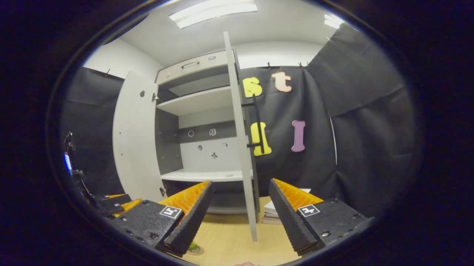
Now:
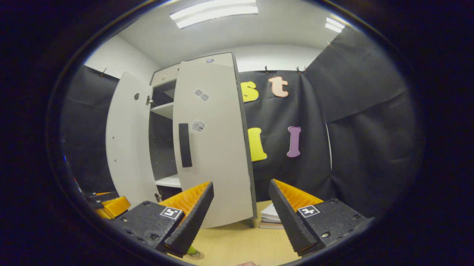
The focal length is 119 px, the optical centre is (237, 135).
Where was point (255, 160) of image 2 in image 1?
[259, 155]
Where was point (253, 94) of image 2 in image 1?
[257, 89]
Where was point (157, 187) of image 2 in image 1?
[163, 181]
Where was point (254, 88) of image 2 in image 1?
[258, 83]
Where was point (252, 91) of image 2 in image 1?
[256, 86]
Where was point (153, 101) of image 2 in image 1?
[158, 97]
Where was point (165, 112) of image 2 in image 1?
[170, 108]
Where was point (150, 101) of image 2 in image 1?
[155, 98]
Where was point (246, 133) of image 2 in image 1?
[250, 128]
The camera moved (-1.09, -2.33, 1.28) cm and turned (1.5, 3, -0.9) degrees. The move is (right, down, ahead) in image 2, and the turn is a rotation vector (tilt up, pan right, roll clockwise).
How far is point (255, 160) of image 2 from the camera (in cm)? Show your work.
Same point in image 1: (259, 155)
Lens distortion: small
Without the rotation = (259, 155) rotated by (-1.5, -3, 0.9) degrees = (252, 158)
Shift in x = 252 - 255 = -3 px, too small to triangulate
Depth by eye ≈ 96.1 cm
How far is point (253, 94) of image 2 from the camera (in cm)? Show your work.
Same point in image 1: (257, 89)
Lens distortion: too large to triangulate
Depth by eye ≈ 107.4 cm
